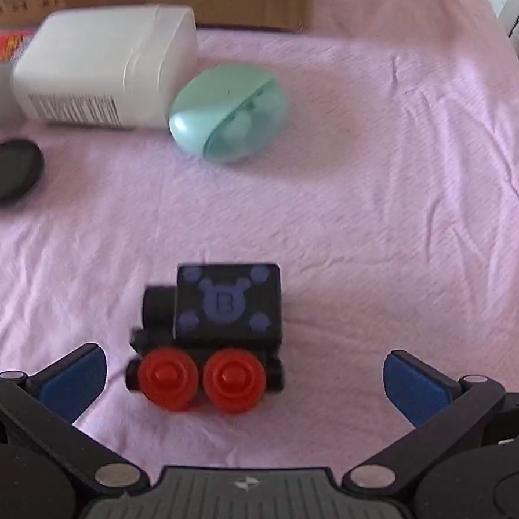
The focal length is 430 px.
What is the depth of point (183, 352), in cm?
13.4
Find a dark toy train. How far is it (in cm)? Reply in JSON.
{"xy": [212, 337], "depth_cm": 13.5}
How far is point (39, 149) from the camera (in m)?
0.19
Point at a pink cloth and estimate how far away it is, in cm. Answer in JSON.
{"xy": [377, 213], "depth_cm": 18.5}
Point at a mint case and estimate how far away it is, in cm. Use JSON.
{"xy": [228, 115], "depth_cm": 18.1}
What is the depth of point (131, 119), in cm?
19.1
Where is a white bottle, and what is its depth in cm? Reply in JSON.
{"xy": [104, 64], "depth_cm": 17.4}
